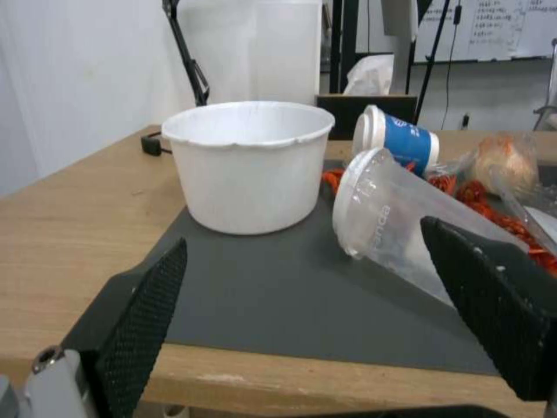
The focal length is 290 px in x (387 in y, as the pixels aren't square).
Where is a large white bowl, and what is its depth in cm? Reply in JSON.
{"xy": [248, 157], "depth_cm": 29.2}
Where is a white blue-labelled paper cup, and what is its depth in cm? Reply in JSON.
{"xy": [411, 144], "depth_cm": 44.2}
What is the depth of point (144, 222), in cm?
37.8
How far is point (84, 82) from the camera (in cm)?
79.7
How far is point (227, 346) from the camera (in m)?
0.22
